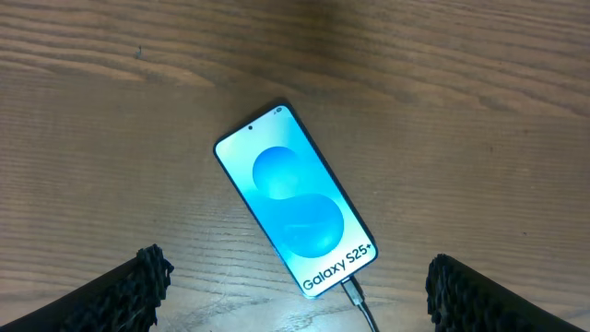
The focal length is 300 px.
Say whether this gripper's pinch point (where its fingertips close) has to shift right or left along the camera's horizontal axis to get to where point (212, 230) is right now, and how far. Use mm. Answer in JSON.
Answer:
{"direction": "left", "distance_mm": 72}

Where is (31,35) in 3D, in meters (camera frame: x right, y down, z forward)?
(-0.222, -0.109, 0.247)

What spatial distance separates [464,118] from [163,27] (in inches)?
10.94

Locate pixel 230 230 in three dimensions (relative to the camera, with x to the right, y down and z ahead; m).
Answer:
(-0.057, 0.055, 0.257)

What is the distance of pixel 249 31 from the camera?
26.0 cm

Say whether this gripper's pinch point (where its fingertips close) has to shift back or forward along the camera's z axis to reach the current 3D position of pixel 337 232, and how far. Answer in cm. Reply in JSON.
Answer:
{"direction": "forward", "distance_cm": 15.8}

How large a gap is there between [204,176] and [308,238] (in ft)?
0.338

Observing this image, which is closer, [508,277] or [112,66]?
[112,66]

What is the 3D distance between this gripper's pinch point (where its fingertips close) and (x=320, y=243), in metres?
0.162

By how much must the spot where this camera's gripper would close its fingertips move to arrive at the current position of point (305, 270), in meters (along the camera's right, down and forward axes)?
(0.008, 0.054, 0.157)

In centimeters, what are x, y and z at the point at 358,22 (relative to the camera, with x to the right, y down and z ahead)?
(5.4, -12.8, 26.6)

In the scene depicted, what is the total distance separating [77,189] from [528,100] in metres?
0.409

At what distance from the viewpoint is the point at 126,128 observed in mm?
252

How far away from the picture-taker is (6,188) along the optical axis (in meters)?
0.245

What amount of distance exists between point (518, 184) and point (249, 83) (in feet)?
0.861

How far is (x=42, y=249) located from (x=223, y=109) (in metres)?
0.190

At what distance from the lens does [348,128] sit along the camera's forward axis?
26.5 centimetres

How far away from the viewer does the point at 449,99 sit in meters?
0.271

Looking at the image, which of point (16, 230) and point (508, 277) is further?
point (508, 277)

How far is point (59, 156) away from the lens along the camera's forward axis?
248 millimetres

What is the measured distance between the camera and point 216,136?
0.843 feet

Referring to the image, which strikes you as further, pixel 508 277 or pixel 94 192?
pixel 508 277

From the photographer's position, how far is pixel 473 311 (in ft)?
0.259

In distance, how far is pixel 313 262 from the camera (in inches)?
9.95

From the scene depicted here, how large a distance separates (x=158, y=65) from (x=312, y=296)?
0.237 meters
